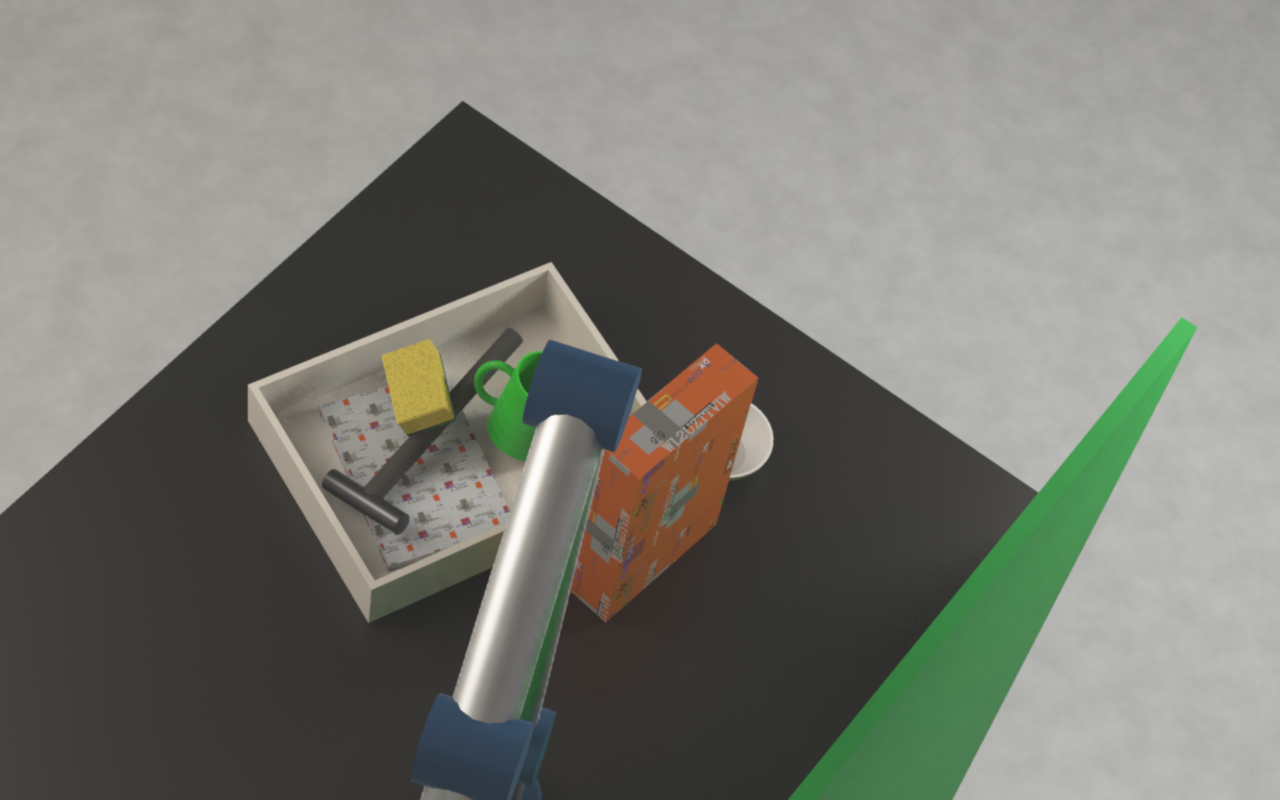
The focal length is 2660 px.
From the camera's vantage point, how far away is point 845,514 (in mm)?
3119

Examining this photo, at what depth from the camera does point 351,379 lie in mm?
3124

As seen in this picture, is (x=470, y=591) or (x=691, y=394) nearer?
(x=691, y=394)

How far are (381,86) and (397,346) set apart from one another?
1.41m

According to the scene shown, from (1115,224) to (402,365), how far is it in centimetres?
181.5

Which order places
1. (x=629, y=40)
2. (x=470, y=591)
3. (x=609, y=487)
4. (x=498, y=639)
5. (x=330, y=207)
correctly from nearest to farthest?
(x=498, y=639), (x=609, y=487), (x=470, y=591), (x=330, y=207), (x=629, y=40)

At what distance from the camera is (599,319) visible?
323.1 centimetres

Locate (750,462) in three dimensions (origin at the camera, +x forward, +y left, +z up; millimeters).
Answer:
(3131, -130, -74)

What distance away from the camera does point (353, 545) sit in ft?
9.88

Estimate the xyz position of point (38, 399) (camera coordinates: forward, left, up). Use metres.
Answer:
(4.025, 0.912, 0.001)

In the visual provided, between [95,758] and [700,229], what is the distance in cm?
180.3

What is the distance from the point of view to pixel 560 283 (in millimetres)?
3160

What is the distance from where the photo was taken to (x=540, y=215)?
10.852 feet

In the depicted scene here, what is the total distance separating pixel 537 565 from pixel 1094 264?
233.1cm

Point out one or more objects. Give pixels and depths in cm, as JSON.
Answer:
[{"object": "sponge", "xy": [418, 387], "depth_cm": 302.3}, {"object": "hammer", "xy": [412, 449], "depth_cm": 303.2}]

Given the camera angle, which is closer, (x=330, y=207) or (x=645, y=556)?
(x=645, y=556)

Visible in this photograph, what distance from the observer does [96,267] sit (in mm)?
4172

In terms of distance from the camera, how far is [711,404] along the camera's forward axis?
2809 millimetres
